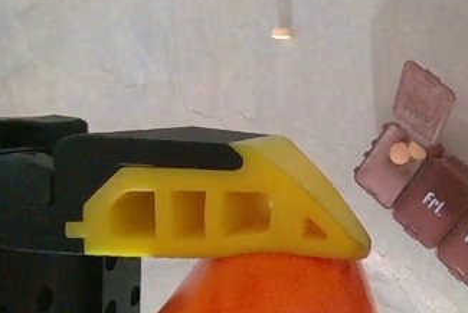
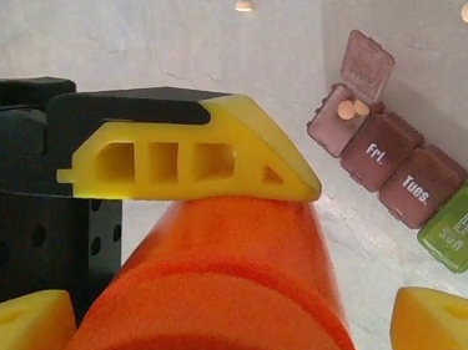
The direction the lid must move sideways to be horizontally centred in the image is left.
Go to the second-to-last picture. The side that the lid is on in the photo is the right.
